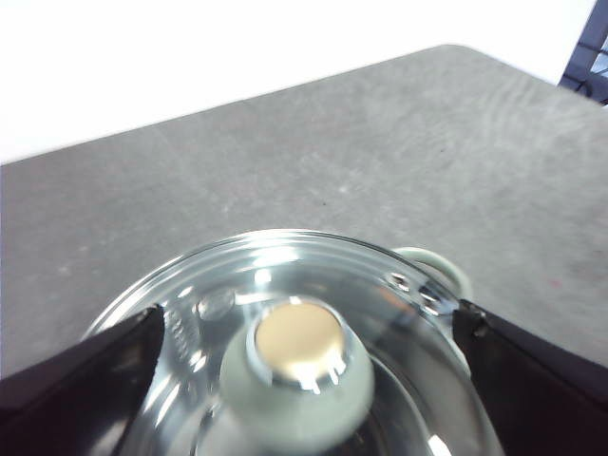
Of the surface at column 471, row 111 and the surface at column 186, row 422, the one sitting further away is the surface at column 471, row 111.
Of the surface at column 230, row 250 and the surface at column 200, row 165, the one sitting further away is the surface at column 200, row 165.
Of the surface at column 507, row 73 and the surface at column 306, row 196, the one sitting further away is the surface at column 507, row 73.
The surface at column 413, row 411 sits 287 millimeters from the camera.
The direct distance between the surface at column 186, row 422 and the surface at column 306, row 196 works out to 325 millimeters.
